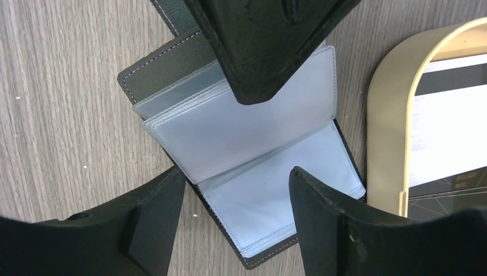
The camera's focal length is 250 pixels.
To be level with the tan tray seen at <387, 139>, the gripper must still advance 0.3 inches.
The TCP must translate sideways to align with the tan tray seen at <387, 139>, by 3.4 inches right.
